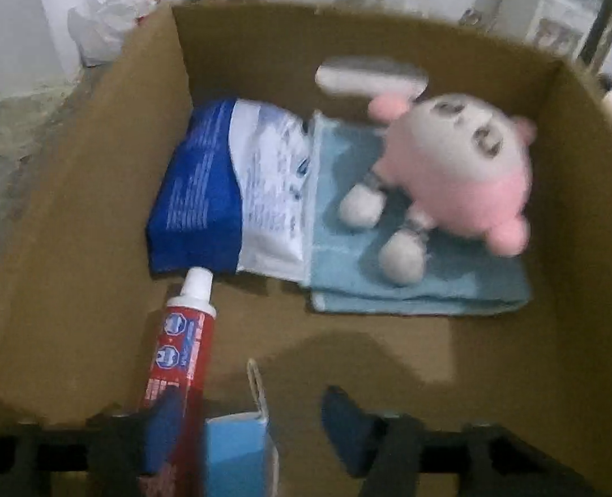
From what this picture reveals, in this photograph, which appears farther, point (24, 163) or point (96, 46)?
point (96, 46)

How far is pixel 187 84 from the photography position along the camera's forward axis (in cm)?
26.9

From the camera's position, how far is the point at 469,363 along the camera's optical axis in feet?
0.711

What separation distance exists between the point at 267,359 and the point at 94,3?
3.874 ft

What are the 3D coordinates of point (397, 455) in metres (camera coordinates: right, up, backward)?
(0.020, -0.043, -0.077)

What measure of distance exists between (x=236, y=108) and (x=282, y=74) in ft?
0.154

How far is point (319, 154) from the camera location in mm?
260

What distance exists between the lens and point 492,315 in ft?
0.769

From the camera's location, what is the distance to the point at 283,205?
0.226m

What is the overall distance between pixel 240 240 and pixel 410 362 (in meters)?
0.113

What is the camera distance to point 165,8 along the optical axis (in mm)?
223

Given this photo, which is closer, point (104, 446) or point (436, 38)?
point (104, 446)

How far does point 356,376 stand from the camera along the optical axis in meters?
0.203

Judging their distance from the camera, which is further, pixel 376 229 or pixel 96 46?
pixel 96 46

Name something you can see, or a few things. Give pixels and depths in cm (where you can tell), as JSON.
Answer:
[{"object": "blue plaster box", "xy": [240, 467]}, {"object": "blue-and-white soft pack", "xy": [231, 192], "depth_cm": 22.2}, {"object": "red toothpaste tube", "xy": [184, 346]}, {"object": "cardboard box", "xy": [90, 181]}, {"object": "small pink plush", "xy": [458, 175]}, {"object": "folded light-blue towel", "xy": [352, 264], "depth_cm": 22.7}]

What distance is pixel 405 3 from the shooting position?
1459 millimetres

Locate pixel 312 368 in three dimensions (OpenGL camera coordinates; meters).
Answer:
(0.004, -0.060, -0.202)

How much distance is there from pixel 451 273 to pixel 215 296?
0.136 metres
